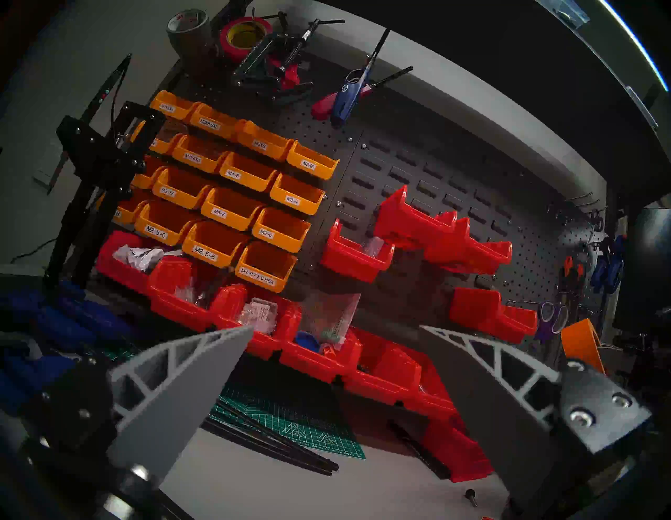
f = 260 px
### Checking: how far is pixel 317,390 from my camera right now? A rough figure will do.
0.52 metres

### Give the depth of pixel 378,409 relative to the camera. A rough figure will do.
0.55 metres

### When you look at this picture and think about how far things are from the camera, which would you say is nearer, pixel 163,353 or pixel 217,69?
Pixel 163,353

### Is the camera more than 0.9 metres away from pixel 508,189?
No

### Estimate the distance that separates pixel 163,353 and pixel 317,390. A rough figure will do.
0.52 metres

